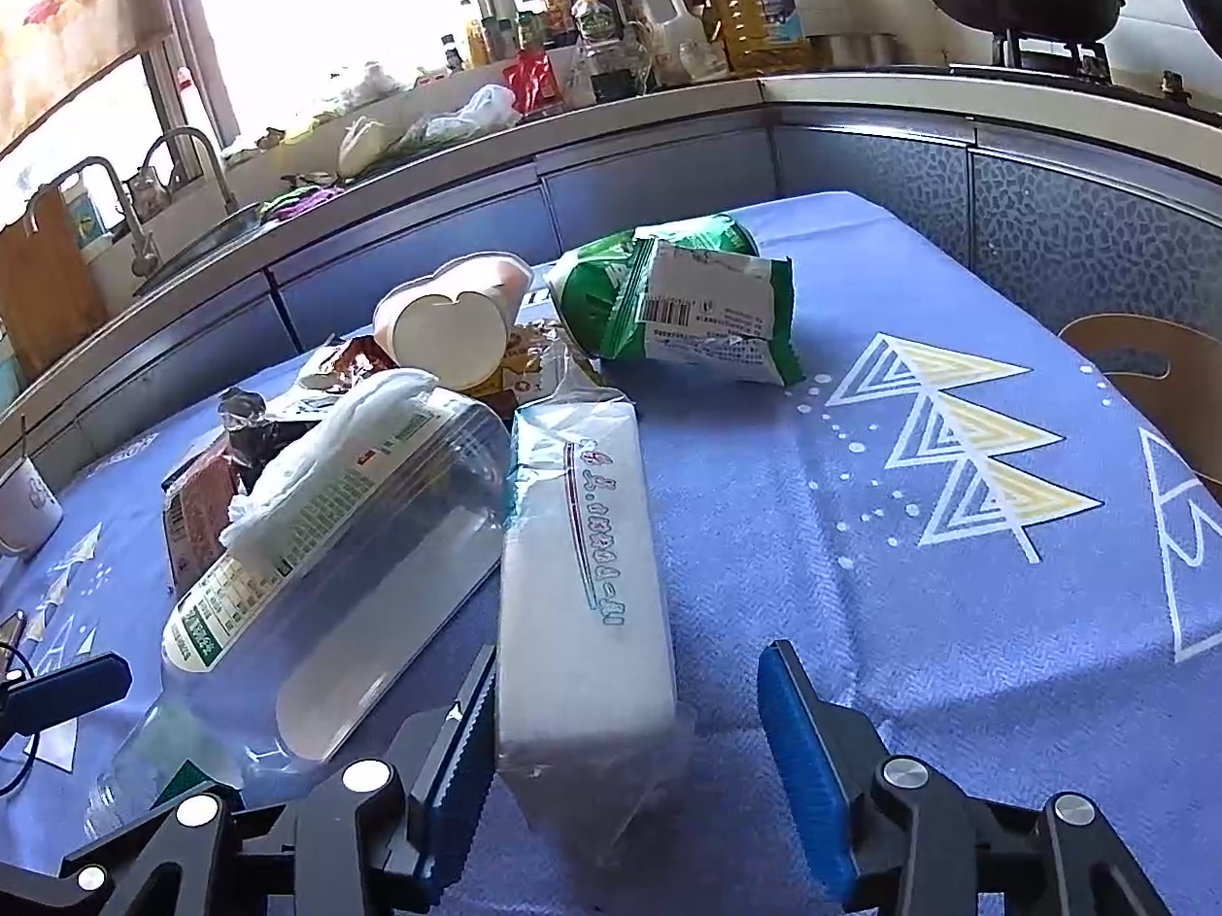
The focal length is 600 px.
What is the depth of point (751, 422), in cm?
24.0
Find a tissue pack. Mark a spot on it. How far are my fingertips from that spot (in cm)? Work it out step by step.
Where the fingertips would meet: pixel (637, 681), depth: about 12.9 cm
Tissue pack: pixel (580, 580), depth: about 11.4 cm
Ahead = object depth - fingertip depth = 11.4 - 12.9 = -1.5 cm
Right of the fingertips: about -1.1 cm
Down from the fingertips: about -2.4 cm
Straight-line distance = sqrt(ahead^2 + right^2 + down^2) = sqrt((-1.5)^2 + (-1.1)^2 + (-2.4)^2) = 3.0 cm
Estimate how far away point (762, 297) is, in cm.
25.8
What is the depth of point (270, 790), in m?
0.16
